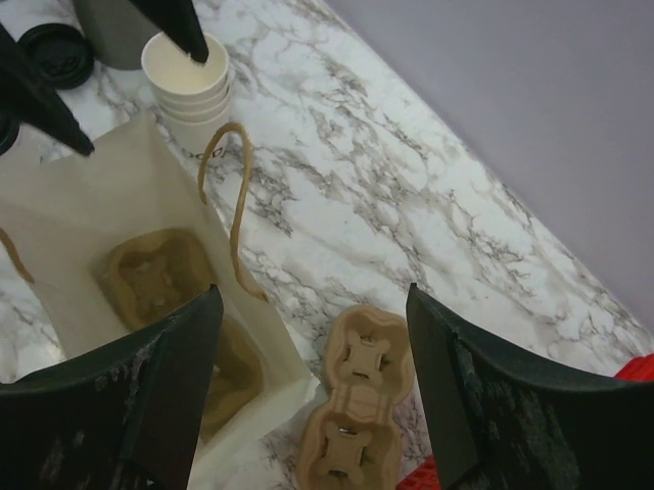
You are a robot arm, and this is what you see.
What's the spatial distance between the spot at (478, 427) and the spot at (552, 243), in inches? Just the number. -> 24.9
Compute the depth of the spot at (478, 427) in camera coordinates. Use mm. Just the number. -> 80
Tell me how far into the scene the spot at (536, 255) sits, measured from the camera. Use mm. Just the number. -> 612
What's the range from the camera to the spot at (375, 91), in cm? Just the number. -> 66.2
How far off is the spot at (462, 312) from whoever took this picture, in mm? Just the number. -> 558
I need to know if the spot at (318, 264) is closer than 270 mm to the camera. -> no
